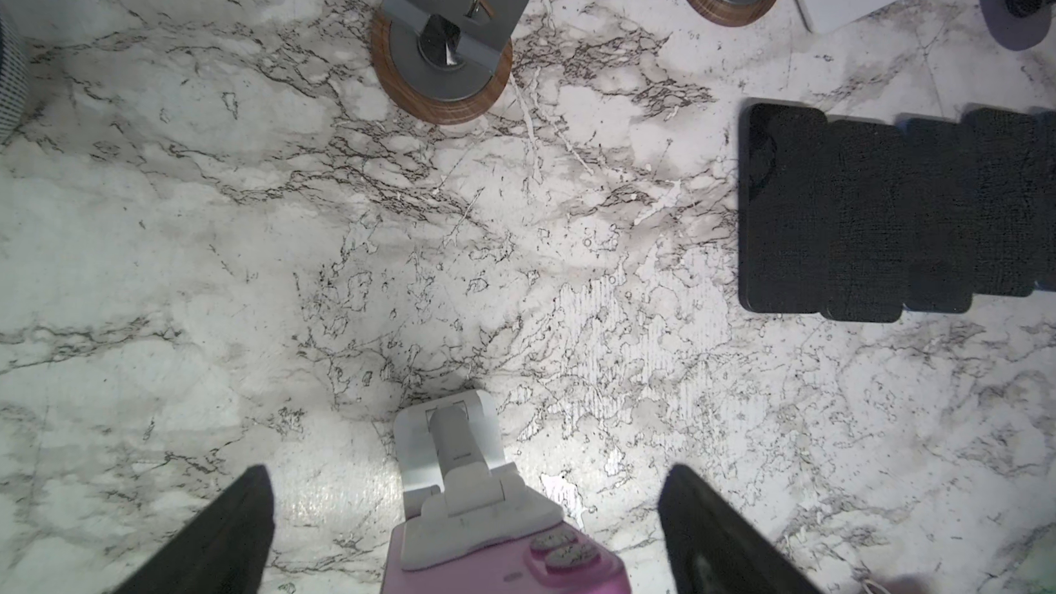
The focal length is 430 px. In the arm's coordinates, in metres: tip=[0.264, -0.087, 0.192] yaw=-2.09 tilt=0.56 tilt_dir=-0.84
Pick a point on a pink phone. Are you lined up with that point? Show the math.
Pink phone: at (543, 577)
Where the gripper would land: (403, 348)
Offset right in the image ≈ 0.029 m
Offset up in the image ≈ -0.034 m
Image right, in the arm's axes = (cos(yaw), sin(yaw)) = (cos(-2.09), sin(-2.09)) = (-0.496, -0.868)
Image up, in the arm's axes = (-sin(yaw), cos(yaw)) = (0.868, -0.496)
Move = offset right × image right + offset up × image up = 0.029 × (-0.496, -0.868) + (-0.034) × (0.868, -0.496) = (-0.044, -0.008) m
Target = tip + move = (0.264, -0.087) + (-0.044, -0.008) = (0.220, -0.095) m
Length of the move = √((-0.044)² + (-0.008)²) = 0.045 m
Lined up (within 0.02 m)? 0.045 ≥ 0.02, so no
